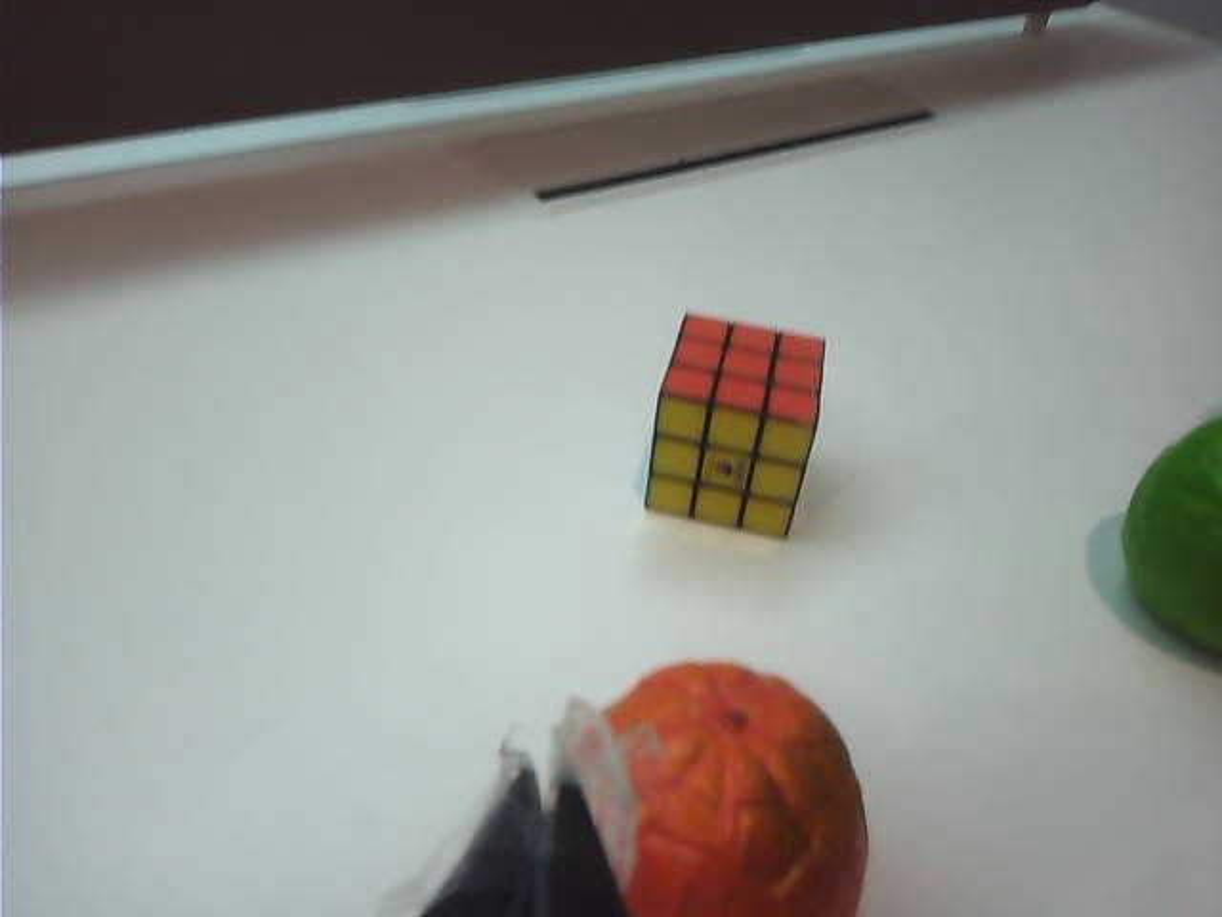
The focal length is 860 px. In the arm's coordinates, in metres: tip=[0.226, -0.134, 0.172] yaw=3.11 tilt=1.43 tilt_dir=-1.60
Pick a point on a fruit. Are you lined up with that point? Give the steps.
Fruit: pixel (749, 793)
Going straight down, the gripper lands: below the image
Error right in the image ~ 0.036 m
Error up in the image ~ 0.050 m
Image right, in the arm's axes = (cos(yaw), sin(yaw)) = (cos(3.11), sin(3.11)) = (-1.000, 0.032)
Image up, in the arm's axes = (-sin(yaw), cos(yaw)) = (-0.032, -1.000)
Move = error right * image right + error up * image up = 0.036 * (-1.000, 0.032) + 0.050 * (-0.032, -1.000) = (-0.038, -0.049) m
Goal = tip + move = (0.226, -0.134) + (-0.038, -0.049) = (0.188, -0.183) m
Distance to move = sqrt((-0.038)**2 + (-0.049)**2) = 0.062 m
Lined up (within 0.02 m)? 0.062 >= 0.02, so no
